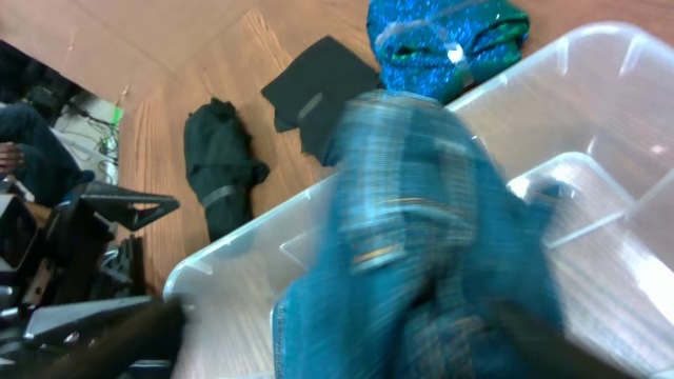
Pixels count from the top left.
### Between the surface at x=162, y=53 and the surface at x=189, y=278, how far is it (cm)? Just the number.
68.2

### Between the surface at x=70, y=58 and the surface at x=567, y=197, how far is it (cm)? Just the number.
93.8

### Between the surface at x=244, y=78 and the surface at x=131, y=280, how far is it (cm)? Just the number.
39.3

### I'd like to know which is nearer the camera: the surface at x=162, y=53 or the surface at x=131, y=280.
surface at x=131, y=280

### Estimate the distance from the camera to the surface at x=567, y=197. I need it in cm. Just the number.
29.9

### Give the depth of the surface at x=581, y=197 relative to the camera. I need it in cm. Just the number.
29.3

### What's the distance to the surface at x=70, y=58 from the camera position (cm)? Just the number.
73.4

